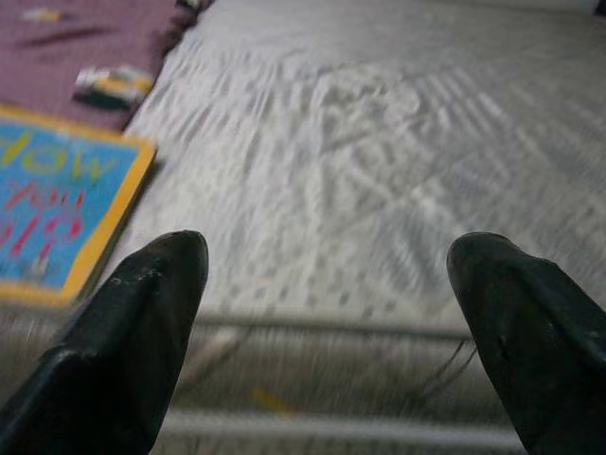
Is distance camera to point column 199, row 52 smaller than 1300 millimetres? yes
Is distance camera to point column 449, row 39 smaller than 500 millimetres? no
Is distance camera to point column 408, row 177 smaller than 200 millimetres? no
